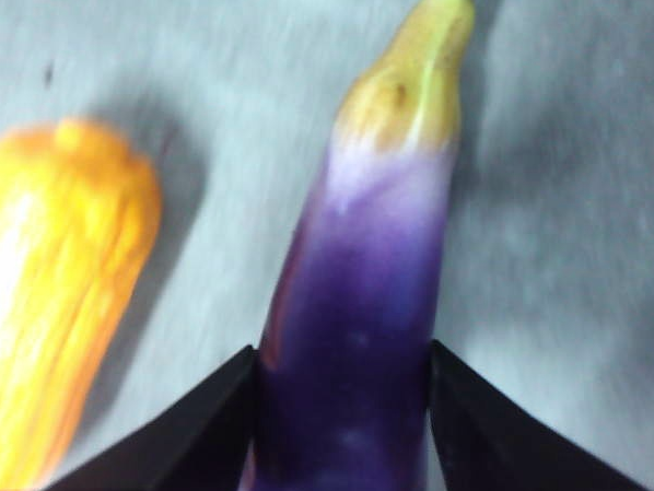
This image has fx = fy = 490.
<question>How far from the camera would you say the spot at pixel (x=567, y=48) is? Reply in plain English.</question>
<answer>11.6 centimetres or so.</answer>
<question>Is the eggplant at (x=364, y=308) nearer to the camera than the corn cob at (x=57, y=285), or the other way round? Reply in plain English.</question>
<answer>The eggplant is in front.</answer>
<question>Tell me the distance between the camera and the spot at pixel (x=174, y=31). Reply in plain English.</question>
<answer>Somewhere near 13.9 centimetres.</answer>
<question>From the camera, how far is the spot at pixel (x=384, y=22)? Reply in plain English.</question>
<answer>Estimated at 12.5 centimetres.</answer>
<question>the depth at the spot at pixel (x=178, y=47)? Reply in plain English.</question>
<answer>Looks like 14.0 centimetres.</answer>
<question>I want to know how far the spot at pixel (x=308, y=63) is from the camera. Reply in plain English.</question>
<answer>13.2 centimetres, roughly.</answer>
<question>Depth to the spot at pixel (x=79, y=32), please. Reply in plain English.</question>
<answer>I'd say 14.6 centimetres.</answer>
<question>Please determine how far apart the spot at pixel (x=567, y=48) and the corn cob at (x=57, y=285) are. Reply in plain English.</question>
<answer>Best guess: 13.7 centimetres.</answer>
